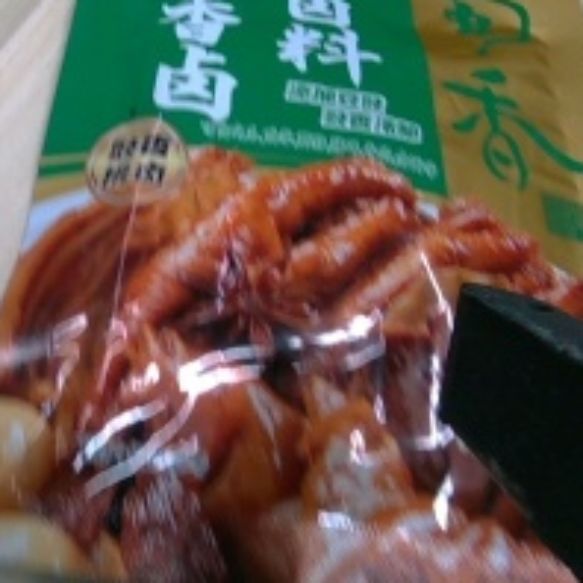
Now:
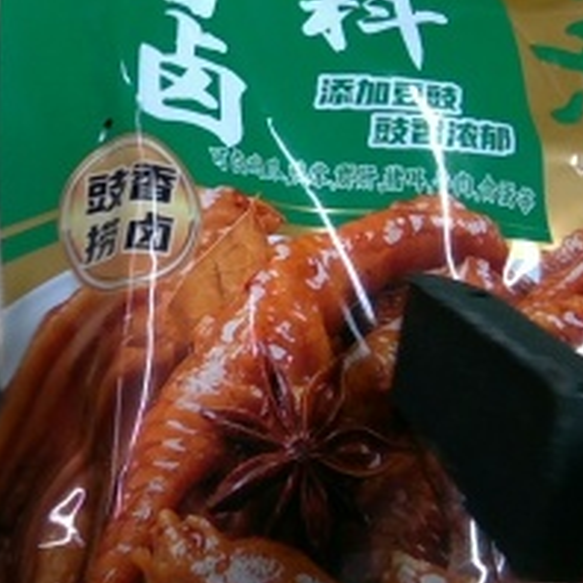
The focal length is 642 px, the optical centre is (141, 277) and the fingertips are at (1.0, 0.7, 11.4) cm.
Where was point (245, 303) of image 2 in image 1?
[215, 213]
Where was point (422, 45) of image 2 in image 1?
[361, 73]
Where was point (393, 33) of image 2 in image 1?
[341, 64]
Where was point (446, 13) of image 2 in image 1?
[382, 55]
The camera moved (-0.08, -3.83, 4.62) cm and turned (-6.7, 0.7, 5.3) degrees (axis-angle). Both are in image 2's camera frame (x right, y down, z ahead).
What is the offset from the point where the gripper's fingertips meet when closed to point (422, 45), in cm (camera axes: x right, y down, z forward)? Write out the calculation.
Match in image 1: (361, 73)
Lens distortion: small
Corrected for the turn = (361, 73) rotated by (6.7, -0.7, -5.3) degrees = (338, -33)
Shift in x = 338 - 422 = -84 px
Pixels from centre = 338 - 141 = 197 px
Depth = (focal length × move right - pixels from centre × move ahead) / shift = (642 × (-0.08) - 197 × 4.62) / (-84) = (-51.36 - 910.14) / (-84) = -961.5 / (-84) = 11.4 cm
Right of the camera = (x - centre x) × depth / focal length = (422 - 141) × 11.4 / 642 = 5.0 cm
Down from the camera = (y - centre y) × depth / focal length = (45 - 277) × 11.4 / 642 = -4.1 cm
Offset = (right, down, depth) - fingertips = (5.0, -4.1, 11.4) - (1.0, 0.7, 11.4) = (4.0, -4.8, 0.0) cm
Would closing now pinch that exact spot? no
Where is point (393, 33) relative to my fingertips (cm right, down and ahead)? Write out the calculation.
Match in image 1: (341, 64)
Lens distortion: small
Corrected for the turn = (341, 64) rotated by (6.7, -0.7, -5.3) degrees = (317, -40)
Shift in x = 317 - 393 = -76 px
Pixels from centre = 317 - 141 = 176 px
Depth = (focal length × move right - pixels from centre × move ahead) / shift = (642 × (-0.08) - 176 × 4.62) / (-76) = (-51.36 - 813.12) / (-76) = -864.48 / (-76) = 11.4 cm
Right of the camera = (x - centre x) × depth / focal length = (393 - 141) × 11.4 / 642 = 4.5 cm
Down from the camera = (y - centre y) × depth / focal length = (33 - 277) × 11.4 / 642 = -4.3 cm
Offset = (right, down, depth) - fingertips = (4.5, -4.3, 11.4) - (1.0, 0.7, 11.4) = (3.5, -5.0, 0.0) cm
Would closing now pinch that exact spot? no
